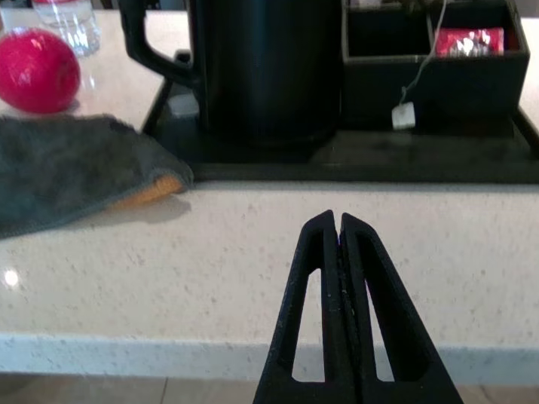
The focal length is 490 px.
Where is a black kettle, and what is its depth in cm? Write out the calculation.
Location: (262, 73)
Edges: (138, 61), (341, 61)
Apparent size = 341 − 138 = 203 px
True size ≈ 17.4 cm
Depth = focal length × true size / apparent size = 490 × 17.4 / 203 = 42.0 cm
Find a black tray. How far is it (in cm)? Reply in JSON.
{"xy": [494, 150], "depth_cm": 41.7}
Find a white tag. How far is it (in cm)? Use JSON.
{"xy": [403, 112], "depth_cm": 45.4}
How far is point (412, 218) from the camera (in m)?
0.361
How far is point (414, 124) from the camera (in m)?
0.455
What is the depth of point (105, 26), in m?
0.677
